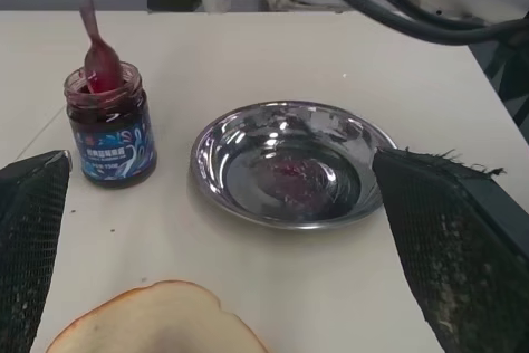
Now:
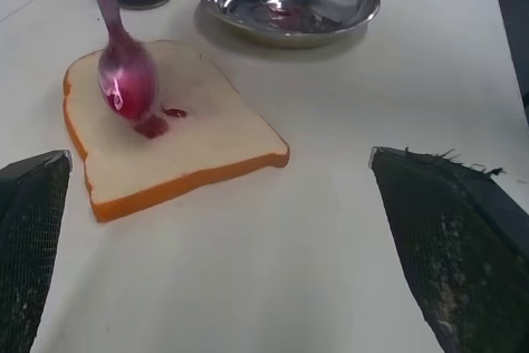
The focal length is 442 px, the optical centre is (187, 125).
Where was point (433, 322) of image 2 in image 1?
on the gripper
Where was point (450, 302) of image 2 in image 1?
on the gripper
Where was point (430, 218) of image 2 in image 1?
on the gripper
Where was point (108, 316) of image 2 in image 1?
out of view
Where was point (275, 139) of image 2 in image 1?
out of view
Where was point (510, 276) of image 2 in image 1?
on the gripper
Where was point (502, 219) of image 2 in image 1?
on the gripper
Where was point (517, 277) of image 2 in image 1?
on the gripper
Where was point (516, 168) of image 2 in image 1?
out of view
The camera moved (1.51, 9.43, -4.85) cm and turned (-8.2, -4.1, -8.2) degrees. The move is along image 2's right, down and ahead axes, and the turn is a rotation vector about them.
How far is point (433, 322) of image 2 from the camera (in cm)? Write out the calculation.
Same point in image 1: it moves with the camera, so can't triangulate
Depth by eye ≈ 7.7 cm
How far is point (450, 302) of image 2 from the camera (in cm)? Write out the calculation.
Same point in image 1: it moves with the camera, so can't triangulate
Depth by eye ≈ 7.3 cm
